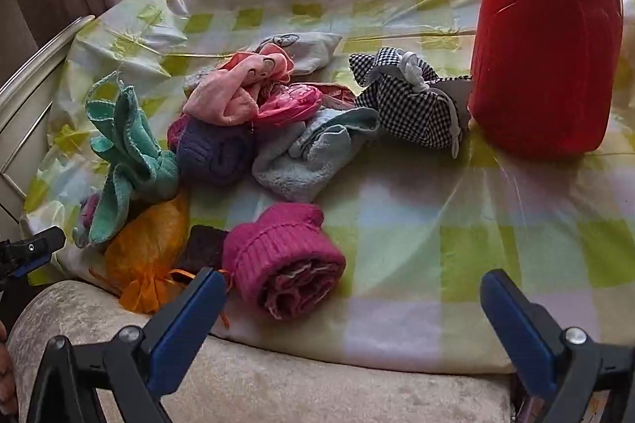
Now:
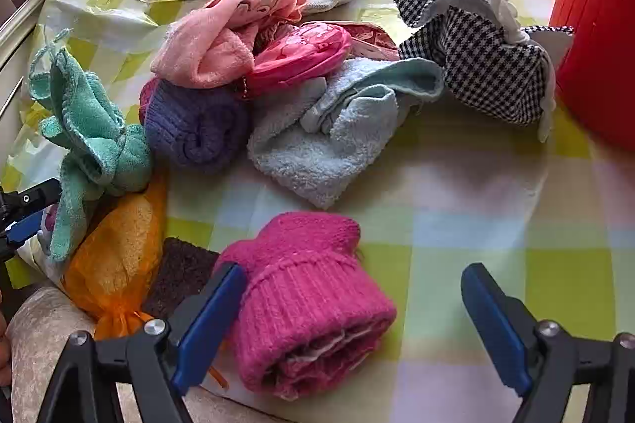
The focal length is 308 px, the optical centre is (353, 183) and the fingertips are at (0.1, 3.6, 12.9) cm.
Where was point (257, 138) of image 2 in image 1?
[259, 161]
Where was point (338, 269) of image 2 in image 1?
[307, 230]
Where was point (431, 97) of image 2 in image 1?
[372, 132]
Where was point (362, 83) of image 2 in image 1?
[327, 124]
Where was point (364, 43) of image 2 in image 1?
[333, 98]
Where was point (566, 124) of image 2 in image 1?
[481, 144]
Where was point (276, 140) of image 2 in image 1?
[272, 162]
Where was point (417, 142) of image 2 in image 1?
[368, 162]
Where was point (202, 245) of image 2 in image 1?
[219, 227]
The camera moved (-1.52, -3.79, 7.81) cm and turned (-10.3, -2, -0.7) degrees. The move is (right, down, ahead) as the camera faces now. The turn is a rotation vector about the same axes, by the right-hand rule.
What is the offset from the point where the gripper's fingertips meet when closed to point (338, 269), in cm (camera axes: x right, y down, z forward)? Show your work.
Same point in image 1: (307, 230)
Lens distortion: small
Without the rotation = (307, 230) rotated by (10.3, 2, 0.7) degrees = (318, 174)
Shift in y = 174 - 269 = -95 px
Pixels from centre = 174 - 183 = -9 px
Depth = (focal length * move down - pixels from centre * move ahead) / shift = (308 * (-3.79) - (-9) * 7.81) / (-95) = (-1167.32 - (-70.29)) / (-95) = -1097.03 / (-95) = 11.5 cm
Right of the camera: about -0.6 cm
Down from the camera: about 3.4 cm
From the fingertips = (right, down, depth) - fingertips = (-0.6, 3.4, 11.5) - (0.1, 3.6, 12.9) = (-0.7, -0.2, -1.4) cm
Is that point where the fingertips would close? yes
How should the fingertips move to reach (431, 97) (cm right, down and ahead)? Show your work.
Same point in image 1: (372, 132)
Lens distortion: small
Without the rotation = (372, 132) rotated by (10.3, 2, 0.7) degrees = (385, 73)
Shift in x = 385 - 431 = -46 px
Pixels from centre = 385 - 353 = 32 px
Depth = (focal length * move right - pixels from centre * move ahead) / shift = (308 * (-1.52) - 32 * 7.81) / (-46) = (-468.16 - 249.92) / (-46) = -718.08 / (-46) = 15.6 cm
Right of the camera: about 4.2 cm
Down from the camera: about -4.6 cm
From the fingertips = (right, down, depth) - fingertips = (4.2, -4.6, 15.6) - (0.1, 3.6, 12.9) = (4.1, -8.2, 2.7) cm
Is that point where the fingertips would close? no
